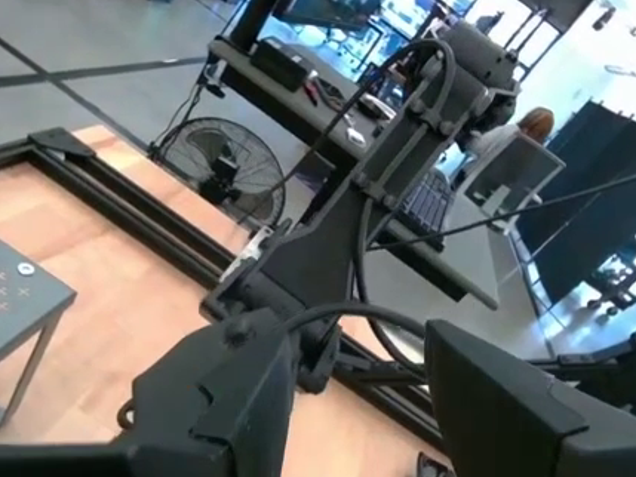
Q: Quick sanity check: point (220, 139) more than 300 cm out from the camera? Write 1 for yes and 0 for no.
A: 0
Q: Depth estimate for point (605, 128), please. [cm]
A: 437.2 cm
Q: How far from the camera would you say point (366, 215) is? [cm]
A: 30.8 cm
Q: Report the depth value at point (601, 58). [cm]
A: 449.1 cm
